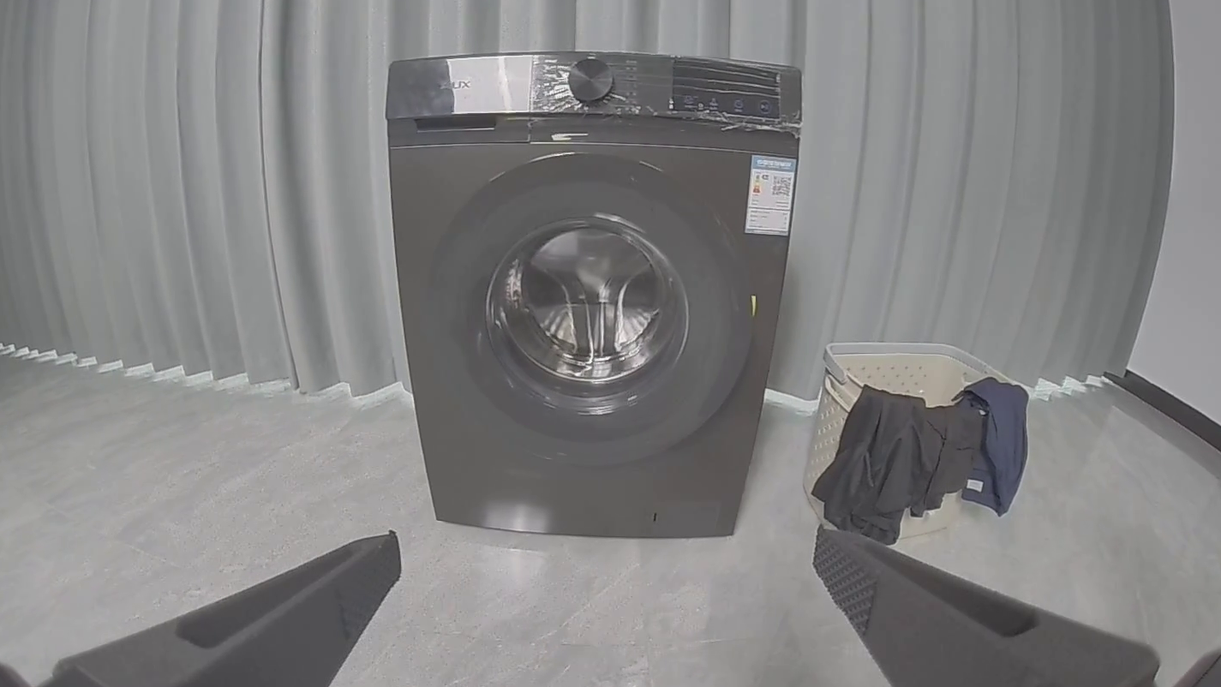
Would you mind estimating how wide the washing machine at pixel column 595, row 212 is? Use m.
That'd be about 0.588 meters.
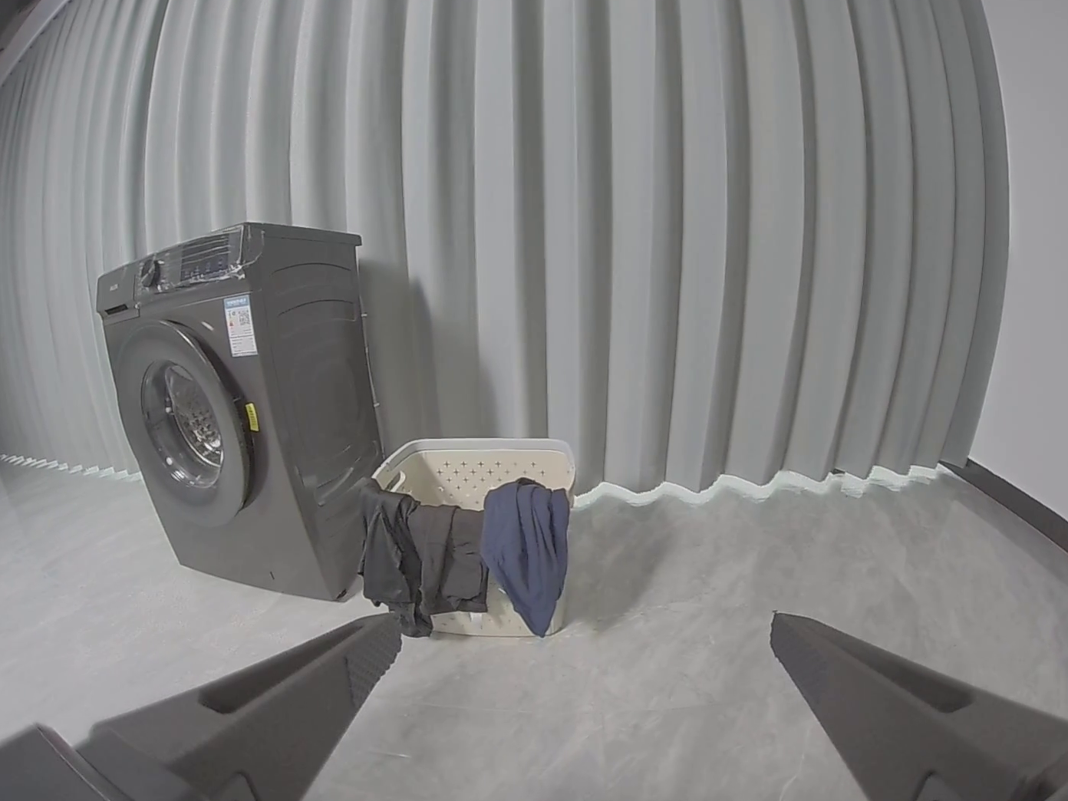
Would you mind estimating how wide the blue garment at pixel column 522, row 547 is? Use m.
That'd be about 0.137 meters.
